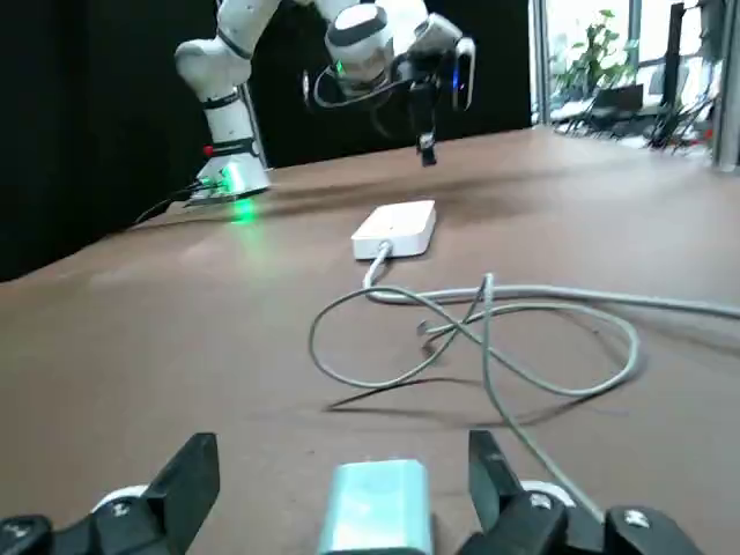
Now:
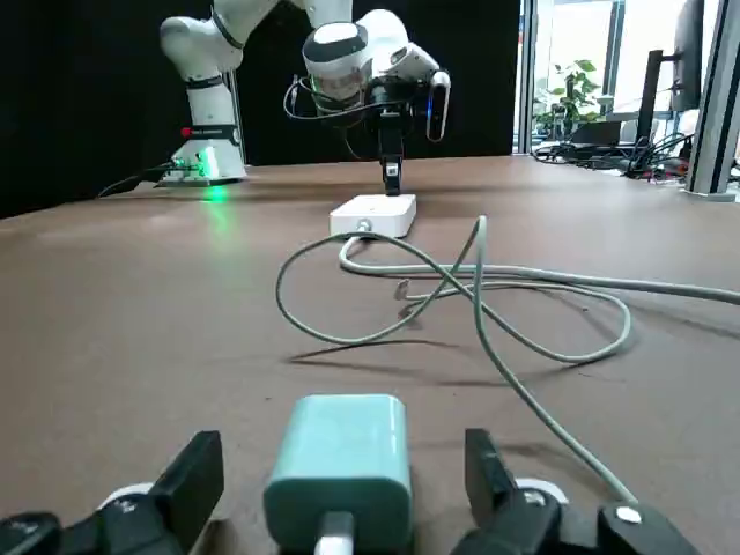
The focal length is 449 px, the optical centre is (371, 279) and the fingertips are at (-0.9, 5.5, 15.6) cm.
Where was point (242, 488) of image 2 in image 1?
[294, 545]
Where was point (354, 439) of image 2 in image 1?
[384, 508]
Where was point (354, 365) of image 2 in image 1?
[384, 410]
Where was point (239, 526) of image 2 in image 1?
out of view
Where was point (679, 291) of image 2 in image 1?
[687, 309]
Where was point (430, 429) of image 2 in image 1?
[449, 478]
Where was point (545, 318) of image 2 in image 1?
[558, 344]
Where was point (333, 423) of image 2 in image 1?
[366, 493]
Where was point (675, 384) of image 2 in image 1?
[676, 416]
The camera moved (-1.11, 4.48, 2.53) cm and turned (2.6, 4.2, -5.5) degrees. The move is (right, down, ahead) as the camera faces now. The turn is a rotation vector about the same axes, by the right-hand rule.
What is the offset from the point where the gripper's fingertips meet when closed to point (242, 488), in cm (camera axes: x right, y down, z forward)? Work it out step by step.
Match in image 1: (294, 545)
Lens distortion: small
Without the rotation = (294, 545) rotated by (-2.6, -4.2, 5.5) degrees = (229, 568)
Disparity in y = 568 - 488 = 80 px
Pixels from centre = 568 - 279 = 289 px
Depth = (focal length * move down - pixels from centre * move ahead) / disparity = (449 * 4.48 - 289 * 2.53) / 80 = (2011.52 - 731.17) / 80 = 1280.35 / 80 = 16.0 cm
Right of the camera = (x - centre x) * depth / focal length = (242 - 371) * 16.0 / 449 = -4.6 cm
Down from the camera = (y - centre y) * depth / focal length = (488 - 279) * 16.0 / 449 = 7.4 cm
Offset = (right, down, depth) - fingertips = (-4.6, 7.4, 16.0) - (-0.9, 5.5, 15.6) = (-3.7, 1.9, 0.4) cm
Between the fingers? no
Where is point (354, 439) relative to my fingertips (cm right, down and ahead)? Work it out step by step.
Match in image 1: (384, 508)
Lens distortion: small
Without the rotation = (384, 508) rotated by (-2.6, -4.2, 5.5) degrees = (327, 533)
Disparity in y = 533 - 439 = 94 px
Pixels from centre = 533 - 279 = 254 px
Depth = (focal length * move down - pixels from centre * move ahead) / disparity = (449 * 4.48 - 254 * 2.53) / 94 = (2011.52 - 642.62) / 94 = 1368.9 / 94 = 14.6 cm
Right of the camera = (x - centre x) * depth / focal length = (354 - 371) * 14.6 / 449 = -0.6 cm
Down from the camera = (y - centre y) * depth / focal length = (439 - 279) * 14.6 / 449 = 5.2 cm
Offset = (right, down, depth) - fingertips = (-0.6, 5.2, 14.6) - (-0.9, 5.5, 15.6) = (0.3, -0.3, -1.0) cm
Between the fingers? yes
